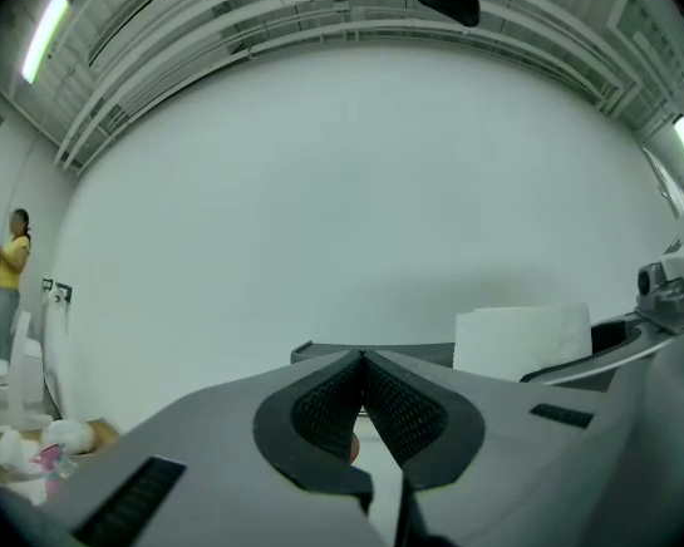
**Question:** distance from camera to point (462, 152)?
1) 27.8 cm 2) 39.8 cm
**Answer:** 2

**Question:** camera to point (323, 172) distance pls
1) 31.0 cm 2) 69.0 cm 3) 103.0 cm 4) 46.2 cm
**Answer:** 4

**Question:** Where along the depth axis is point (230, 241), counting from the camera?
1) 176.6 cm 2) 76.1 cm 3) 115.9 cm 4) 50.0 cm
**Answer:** 4

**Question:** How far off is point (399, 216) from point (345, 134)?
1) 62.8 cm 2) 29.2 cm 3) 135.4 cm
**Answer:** 2

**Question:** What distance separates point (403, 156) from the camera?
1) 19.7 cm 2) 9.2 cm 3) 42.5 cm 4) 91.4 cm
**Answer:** 3

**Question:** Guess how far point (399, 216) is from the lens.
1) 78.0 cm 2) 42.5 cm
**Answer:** 2

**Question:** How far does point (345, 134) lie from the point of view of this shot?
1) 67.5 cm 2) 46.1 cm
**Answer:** 2

